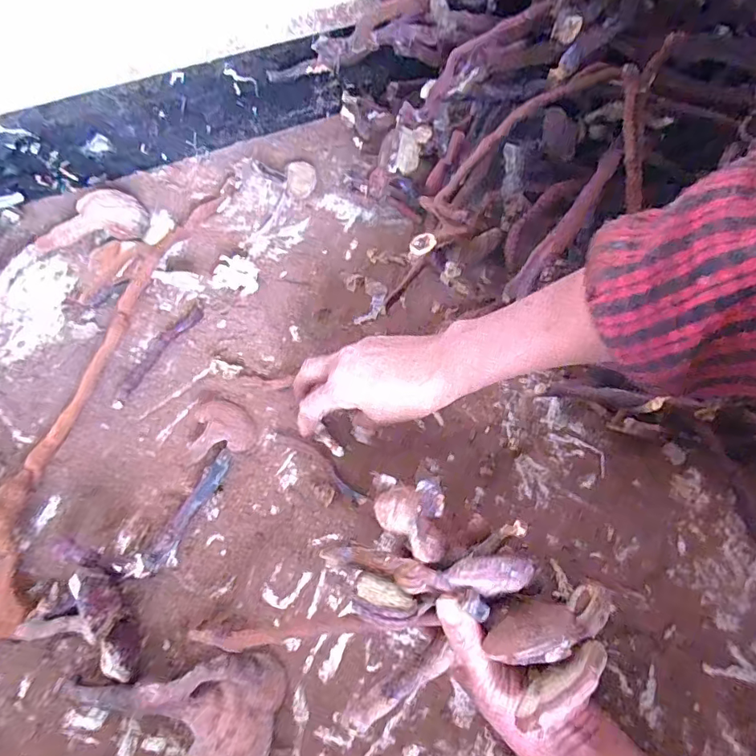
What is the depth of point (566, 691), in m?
0.244
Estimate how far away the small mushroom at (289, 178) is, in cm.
55.2
